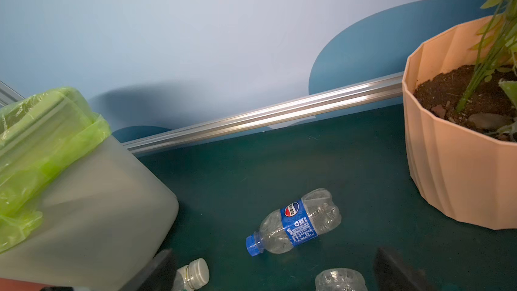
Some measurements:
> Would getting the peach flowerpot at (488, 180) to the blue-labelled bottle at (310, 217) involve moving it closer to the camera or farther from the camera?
farther
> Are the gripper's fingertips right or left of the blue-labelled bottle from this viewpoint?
left
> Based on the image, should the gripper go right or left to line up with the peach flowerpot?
right
